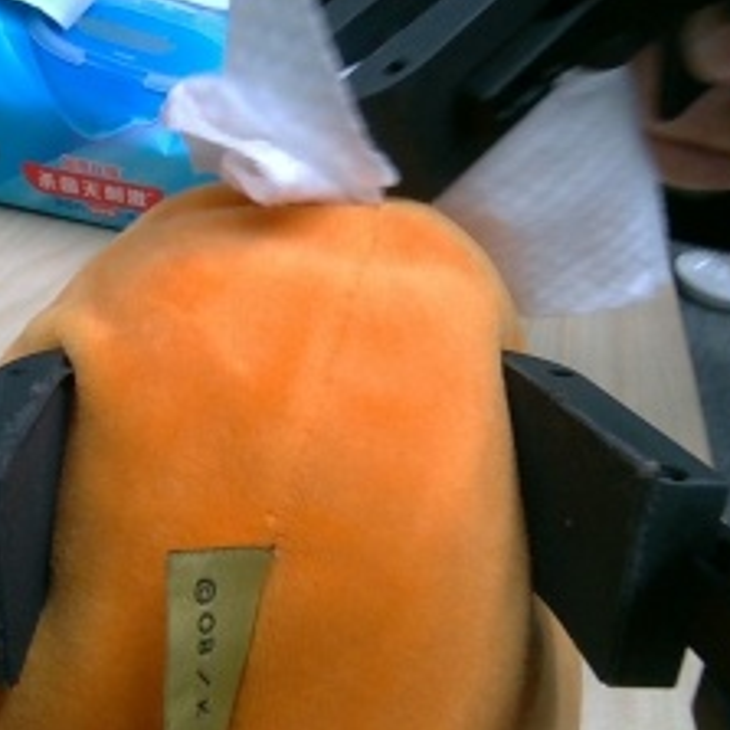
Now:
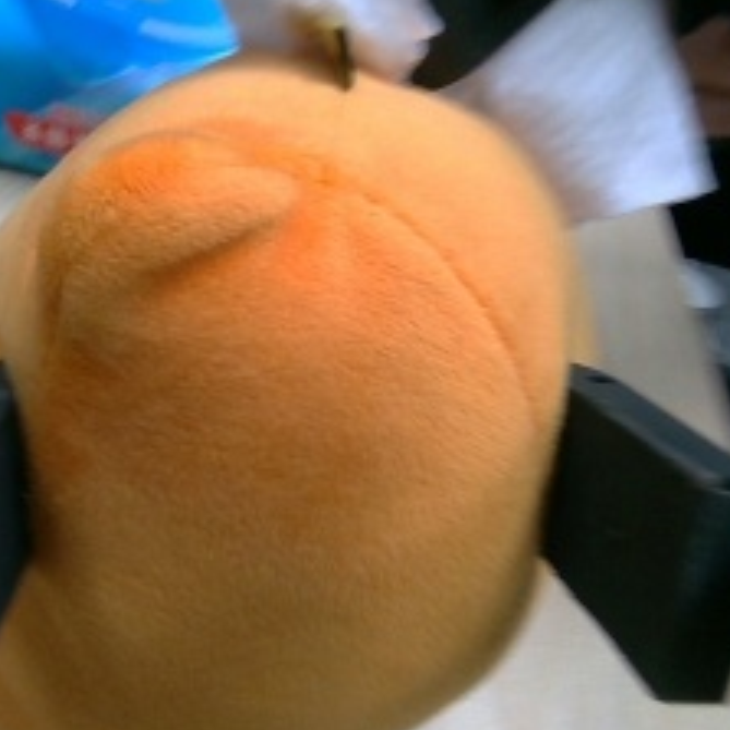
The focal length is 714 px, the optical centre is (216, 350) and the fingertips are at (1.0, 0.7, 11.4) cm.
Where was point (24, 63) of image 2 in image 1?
[37, 120]
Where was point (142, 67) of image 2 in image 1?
[146, 118]
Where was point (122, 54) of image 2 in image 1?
[127, 107]
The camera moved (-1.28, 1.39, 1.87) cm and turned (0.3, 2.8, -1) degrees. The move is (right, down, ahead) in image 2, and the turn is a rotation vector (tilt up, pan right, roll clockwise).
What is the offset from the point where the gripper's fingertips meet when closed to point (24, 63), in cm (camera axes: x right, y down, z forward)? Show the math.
Match in image 1: (37, 120)
Lens distortion: small
Without the rotation = (37, 120) rotated by (-0.3, -2.8, 1) degrees = (4, 118)
Parallax in y = 118 - 63 = 55 px
Pixels from centre = 118 - 350 = -232 px
Depth = (focal length · move down - pixels from centre · move ahead) / parallax = (714 · 1.39 - (-232) · 1.87) / 55 = (992.46 - (-433.84)) / 55 = 1426.3 / 55 = 25.9 cm
Right of the camera = (x - centre x) · depth / focal length = (24 - 216) · 25.9 / 714 = -7.0 cm
Down from the camera = (y - centre y) · depth / focal length = (63 - 350) · 25.9 / 714 = -10.4 cm
From the fingertips = (right, down, depth) - fingertips = (-7.0, -10.4, 25.9) - (1.0, 0.7, 11.4) = (-8.0, -11.1, 14.5) cm
Would closing now pinch that exact spot? no
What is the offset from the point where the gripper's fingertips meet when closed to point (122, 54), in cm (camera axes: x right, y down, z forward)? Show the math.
Match in image 1: (127, 107)
Lens distortion: small
Without the rotation = (127, 107) rotated by (-0.3, -2.8, 1) degrees = (96, 108)
Parallax in y = 108 - 54 = 54 px
Pixels from centre = 108 - 350 = -242 px
Depth = (focal length · move down - pixels from centre · move ahead) / parallax = (714 · 1.39 - (-242) · 1.87) / 54 = (992.46 - (-452.54)) / 54 = 1445 / 54 = 26.8 cm
Right of the camera = (x - centre x) · depth / focal length = (122 - 216) · 26.8 / 714 = -3.5 cm
Down from the camera = (y - centre y) · depth / focal length = (54 - 350) · 26.8 / 714 = -11.1 cm
From the fingertips = (right, down, depth) - fingertips = (-3.5, -11.1, 26.8) - (1.0, 0.7, 11.4) = (-4.5, -11.8, 15.4) cm
Would closing now pinch that exact spot? no
